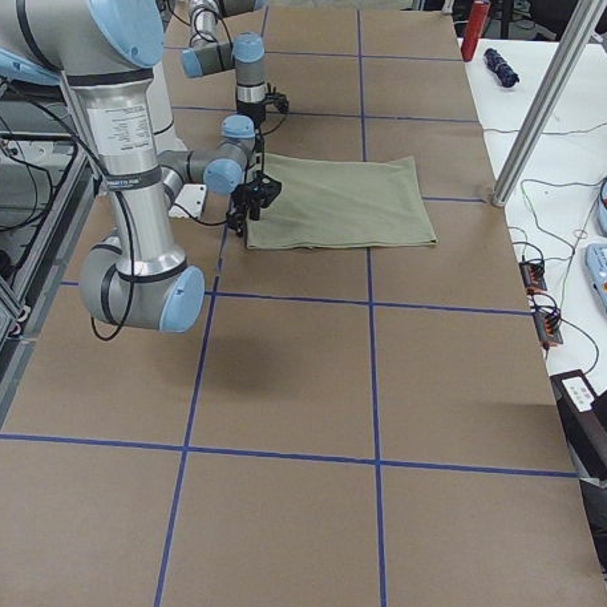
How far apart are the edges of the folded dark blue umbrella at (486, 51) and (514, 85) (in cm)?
23.8
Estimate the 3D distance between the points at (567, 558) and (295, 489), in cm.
51.4
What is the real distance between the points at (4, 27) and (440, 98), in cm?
152.1
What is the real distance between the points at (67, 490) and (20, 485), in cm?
9.8
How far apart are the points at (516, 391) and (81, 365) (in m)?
0.983
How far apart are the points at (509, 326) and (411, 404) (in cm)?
33.7
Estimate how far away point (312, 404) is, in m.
1.077
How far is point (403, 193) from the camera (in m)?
1.452
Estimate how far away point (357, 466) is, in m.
0.998
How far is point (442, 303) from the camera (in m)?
1.234
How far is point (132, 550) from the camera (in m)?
0.909
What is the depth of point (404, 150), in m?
1.587
